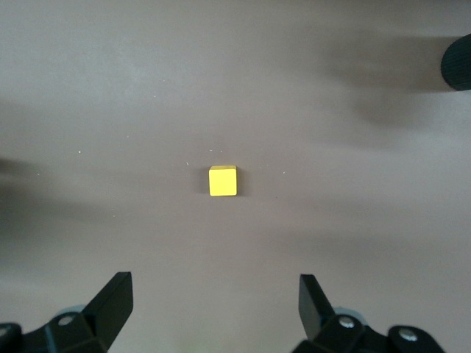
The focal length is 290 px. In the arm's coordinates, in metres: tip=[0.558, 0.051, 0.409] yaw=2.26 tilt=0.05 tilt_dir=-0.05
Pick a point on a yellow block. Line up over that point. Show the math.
Yellow block: pixel (223, 176)
Spot straight below the gripper: (236, 179)
Gap right in the picture ≈ -0.023 m
Gap up in the picture ≈ 0.008 m
Picture right, in the arm's axes = (cos(yaw), sin(yaw)) = (cos(2.26), sin(2.26)) = (-0.636, 0.772)
Picture up, in the arm's axes = (-sin(yaw), cos(yaw)) = (-0.772, -0.636)
Move = gap right * picture right + gap up * picture up = -0.023 * (-0.636, 0.772) + 0.008 * (-0.772, -0.636) = (0.008, -0.023) m
New position = tip + move = (0.558, 0.051) + (0.008, -0.023) = (0.566, 0.028) m
Distance to move = sqrt(0.008^2 + (-0.023)^2) = 0.024 m
Lined up to begin with (within 0.02 m)? 0.024 >= 0.02, so no
